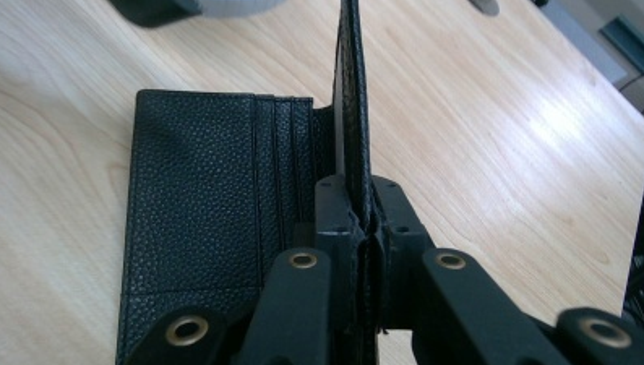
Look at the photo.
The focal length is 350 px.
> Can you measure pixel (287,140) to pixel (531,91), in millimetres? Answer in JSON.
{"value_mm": 270}
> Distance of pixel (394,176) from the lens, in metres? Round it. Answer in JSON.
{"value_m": 0.22}
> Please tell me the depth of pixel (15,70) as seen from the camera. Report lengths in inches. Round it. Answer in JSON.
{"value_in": 6}
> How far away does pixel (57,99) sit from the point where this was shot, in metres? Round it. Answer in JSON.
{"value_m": 0.16}
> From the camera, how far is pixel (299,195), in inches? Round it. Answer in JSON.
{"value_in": 7}
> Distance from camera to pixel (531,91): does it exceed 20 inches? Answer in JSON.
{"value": false}
